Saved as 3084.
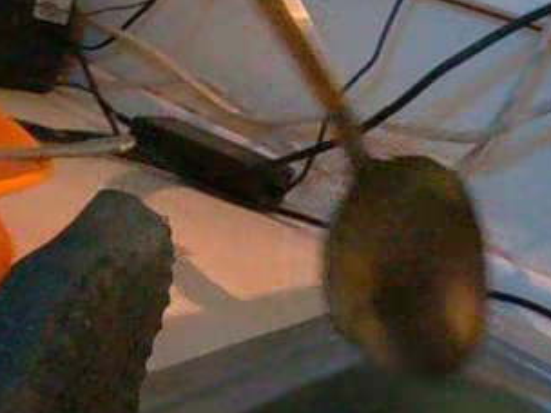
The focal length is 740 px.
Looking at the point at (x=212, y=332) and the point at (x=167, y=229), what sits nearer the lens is the point at (x=167, y=229).
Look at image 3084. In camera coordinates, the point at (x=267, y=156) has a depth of 596 mm.
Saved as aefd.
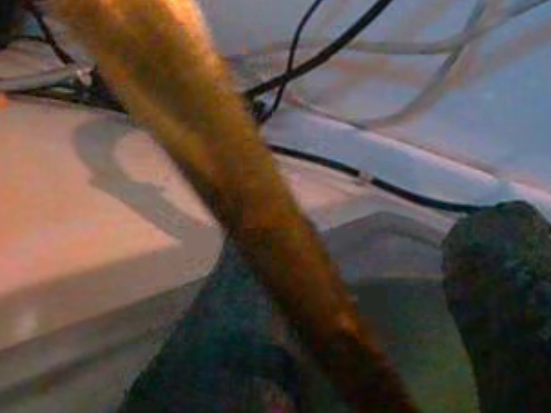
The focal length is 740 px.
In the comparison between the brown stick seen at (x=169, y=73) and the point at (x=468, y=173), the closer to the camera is the brown stick seen at (x=169, y=73).
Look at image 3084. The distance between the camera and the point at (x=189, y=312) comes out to 369 mm.
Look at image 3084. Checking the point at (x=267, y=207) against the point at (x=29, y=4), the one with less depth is the point at (x=267, y=207).
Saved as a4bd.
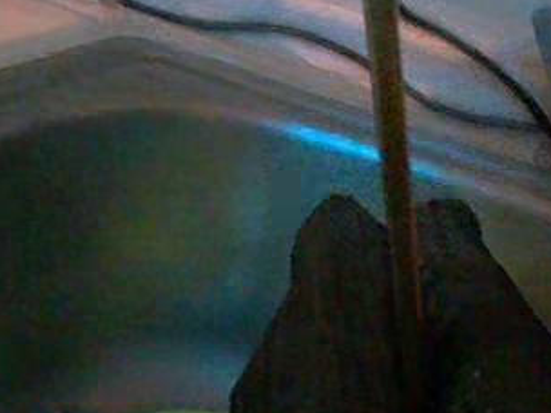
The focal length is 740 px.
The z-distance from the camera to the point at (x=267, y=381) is 65 mm.
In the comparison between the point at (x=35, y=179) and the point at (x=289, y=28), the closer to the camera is the point at (x=35, y=179).
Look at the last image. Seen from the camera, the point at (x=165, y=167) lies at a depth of 356 mm.
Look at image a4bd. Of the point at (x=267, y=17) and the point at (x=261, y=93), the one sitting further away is the point at (x=267, y=17).
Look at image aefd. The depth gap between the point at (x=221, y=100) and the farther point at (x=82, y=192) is 331 mm.
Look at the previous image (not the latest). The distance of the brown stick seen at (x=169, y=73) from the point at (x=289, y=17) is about 502 mm.
